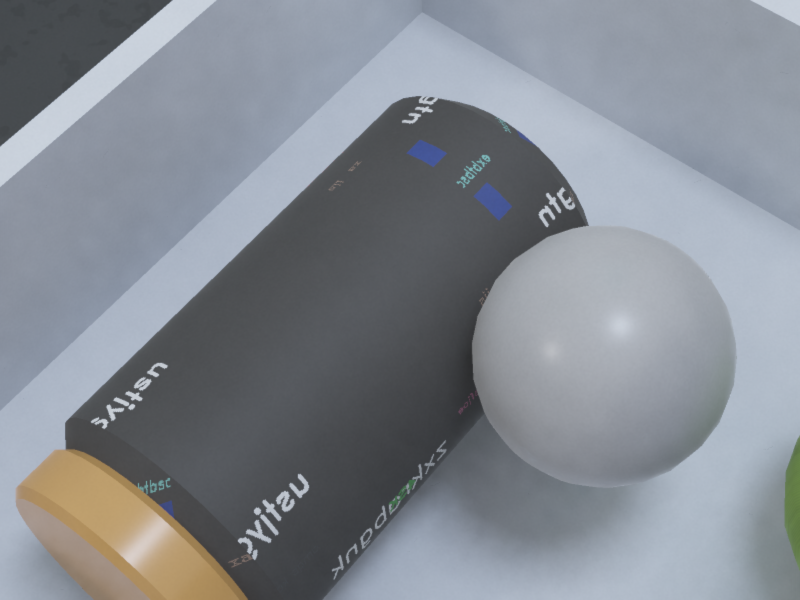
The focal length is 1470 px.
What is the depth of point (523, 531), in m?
0.366
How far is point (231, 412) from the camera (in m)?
0.308
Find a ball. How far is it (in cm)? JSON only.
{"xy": [604, 356], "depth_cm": 29.2}
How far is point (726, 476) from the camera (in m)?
0.372
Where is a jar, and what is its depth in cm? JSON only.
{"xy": [303, 374], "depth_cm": 31.4}
